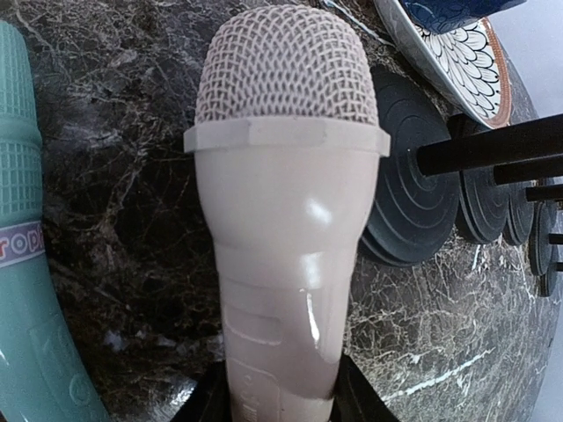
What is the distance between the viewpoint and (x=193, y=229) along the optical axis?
0.360 feet

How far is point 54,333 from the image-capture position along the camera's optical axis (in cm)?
6.1

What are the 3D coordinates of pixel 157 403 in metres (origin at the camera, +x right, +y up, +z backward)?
(-0.046, -0.076, -0.097)

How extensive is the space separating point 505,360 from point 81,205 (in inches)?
17.42

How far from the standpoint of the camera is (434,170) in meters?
0.137

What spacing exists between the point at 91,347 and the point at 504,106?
1.076ft

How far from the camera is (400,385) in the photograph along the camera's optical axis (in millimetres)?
163

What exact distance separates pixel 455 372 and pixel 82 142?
0.970 feet

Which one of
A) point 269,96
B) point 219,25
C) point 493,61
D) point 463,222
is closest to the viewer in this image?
point 269,96

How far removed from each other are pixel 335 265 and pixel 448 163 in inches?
4.08

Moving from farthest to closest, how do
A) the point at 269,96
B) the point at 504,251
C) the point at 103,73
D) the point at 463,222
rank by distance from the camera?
the point at 504,251 > the point at 463,222 > the point at 103,73 > the point at 269,96

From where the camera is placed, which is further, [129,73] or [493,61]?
[493,61]

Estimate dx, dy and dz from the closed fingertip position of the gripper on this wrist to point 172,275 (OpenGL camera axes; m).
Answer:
(-0.040, 0.031, -0.012)

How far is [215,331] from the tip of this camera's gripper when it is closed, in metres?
0.032

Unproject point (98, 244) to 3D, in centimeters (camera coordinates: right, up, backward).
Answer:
(-6.1, -1.1, -9.3)

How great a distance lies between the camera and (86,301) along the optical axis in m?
0.089

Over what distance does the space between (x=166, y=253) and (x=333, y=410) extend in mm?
79

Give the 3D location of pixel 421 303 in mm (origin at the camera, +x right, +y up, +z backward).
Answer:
(96, -59, -173)

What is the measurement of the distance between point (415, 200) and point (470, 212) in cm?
8.1

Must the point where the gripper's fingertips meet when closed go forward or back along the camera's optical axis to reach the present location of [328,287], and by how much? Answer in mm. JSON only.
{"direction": "back", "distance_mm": 31}

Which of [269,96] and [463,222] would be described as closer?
[269,96]

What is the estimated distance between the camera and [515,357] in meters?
0.295

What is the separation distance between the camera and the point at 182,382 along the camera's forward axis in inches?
4.04

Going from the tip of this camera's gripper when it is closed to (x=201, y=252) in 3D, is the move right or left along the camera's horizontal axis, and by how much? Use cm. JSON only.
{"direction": "left", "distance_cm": 3.0}

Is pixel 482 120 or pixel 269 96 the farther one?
pixel 482 120

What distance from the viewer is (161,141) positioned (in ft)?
0.346

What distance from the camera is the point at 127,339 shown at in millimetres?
94
